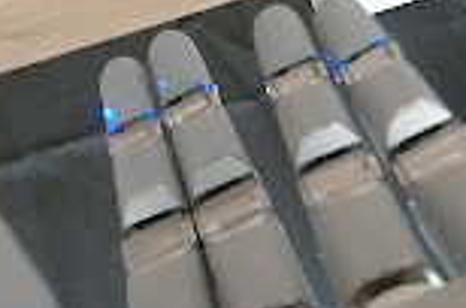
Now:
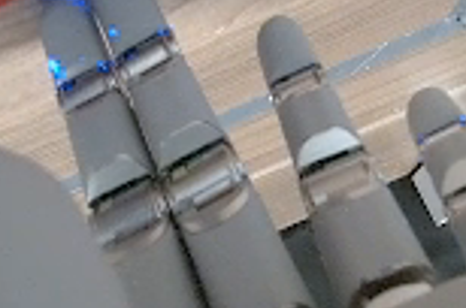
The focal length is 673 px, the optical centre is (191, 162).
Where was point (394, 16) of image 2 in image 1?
out of view
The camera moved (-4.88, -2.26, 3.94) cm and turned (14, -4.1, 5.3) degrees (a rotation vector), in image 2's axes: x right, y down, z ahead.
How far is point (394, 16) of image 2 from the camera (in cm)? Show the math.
Same point in image 1: out of view, so can't triangulate
Estimated depth ≈ 26.8 cm
